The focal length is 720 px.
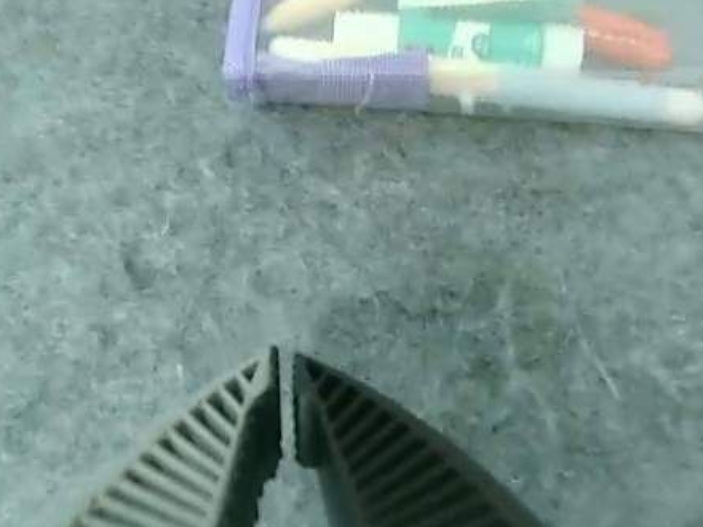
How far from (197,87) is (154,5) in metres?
0.040

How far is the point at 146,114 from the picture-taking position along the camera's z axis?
243 millimetres

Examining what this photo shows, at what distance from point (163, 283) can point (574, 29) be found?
154 millimetres

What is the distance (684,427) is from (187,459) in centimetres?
15.4

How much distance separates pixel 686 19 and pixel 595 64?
0.127 feet

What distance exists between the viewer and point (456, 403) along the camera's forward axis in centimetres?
20.5

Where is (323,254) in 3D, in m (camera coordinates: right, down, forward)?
(-0.009, -0.003, 0.223)

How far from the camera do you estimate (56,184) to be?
0.233 m

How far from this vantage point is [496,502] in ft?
0.307

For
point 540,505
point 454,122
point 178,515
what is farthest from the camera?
point 454,122

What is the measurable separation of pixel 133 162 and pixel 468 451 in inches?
5.48

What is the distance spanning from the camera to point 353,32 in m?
0.231

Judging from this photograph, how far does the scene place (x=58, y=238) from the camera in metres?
0.226

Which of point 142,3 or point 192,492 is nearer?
point 192,492

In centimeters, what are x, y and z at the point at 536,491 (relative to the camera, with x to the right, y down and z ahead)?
(5.0, 6.1, 19.6)

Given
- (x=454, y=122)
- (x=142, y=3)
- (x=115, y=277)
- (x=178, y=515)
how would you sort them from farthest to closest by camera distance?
1. (x=142, y=3)
2. (x=454, y=122)
3. (x=115, y=277)
4. (x=178, y=515)

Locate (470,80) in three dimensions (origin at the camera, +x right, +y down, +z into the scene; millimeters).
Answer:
(37, -57, 226)

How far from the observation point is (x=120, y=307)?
0.712ft

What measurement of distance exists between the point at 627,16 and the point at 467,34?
61 mm

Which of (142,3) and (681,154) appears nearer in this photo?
(681,154)

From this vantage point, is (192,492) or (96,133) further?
(96,133)

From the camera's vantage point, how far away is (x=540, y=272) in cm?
22.0

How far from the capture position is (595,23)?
0.799ft
